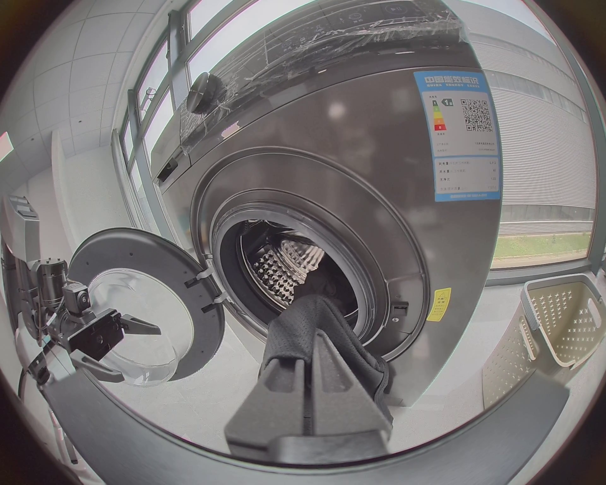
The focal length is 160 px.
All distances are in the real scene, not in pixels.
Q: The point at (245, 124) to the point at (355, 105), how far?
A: about 0.121 m
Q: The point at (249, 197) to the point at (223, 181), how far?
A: about 0.051 m
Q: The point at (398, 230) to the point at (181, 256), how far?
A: about 0.402 m
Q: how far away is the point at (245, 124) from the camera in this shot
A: about 0.156 m
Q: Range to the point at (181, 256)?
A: about 0.312 m
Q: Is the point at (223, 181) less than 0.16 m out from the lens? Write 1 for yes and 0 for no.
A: 0
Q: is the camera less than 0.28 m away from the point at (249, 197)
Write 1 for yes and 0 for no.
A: 1
